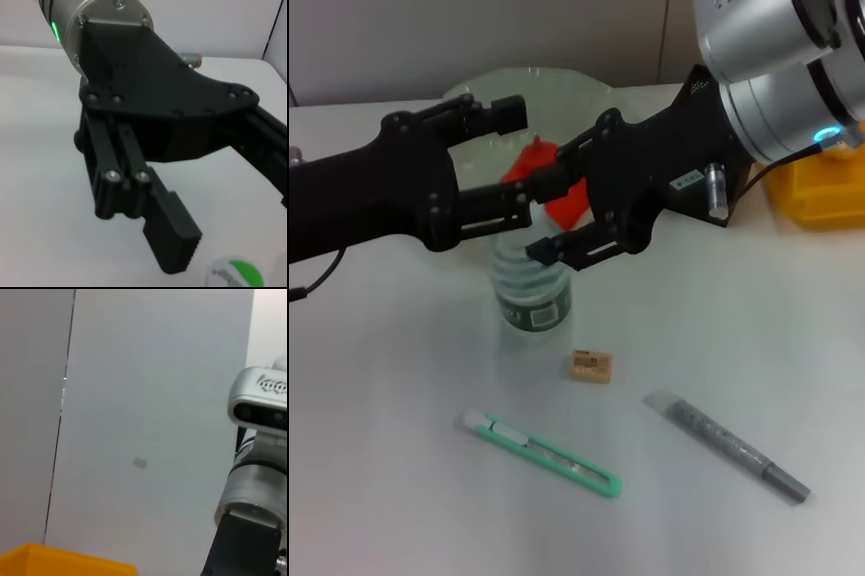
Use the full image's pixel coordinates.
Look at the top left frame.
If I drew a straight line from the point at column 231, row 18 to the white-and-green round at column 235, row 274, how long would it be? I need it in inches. roughly 20.9 inches
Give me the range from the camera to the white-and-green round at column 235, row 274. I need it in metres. roughly 0.380 metres
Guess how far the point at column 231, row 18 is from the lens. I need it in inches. roughly 28.9 inches
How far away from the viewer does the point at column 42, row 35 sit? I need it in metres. roughly 0.701 metres
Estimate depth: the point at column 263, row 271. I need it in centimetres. roughly 38.7 centimetres
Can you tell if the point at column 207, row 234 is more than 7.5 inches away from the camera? yes
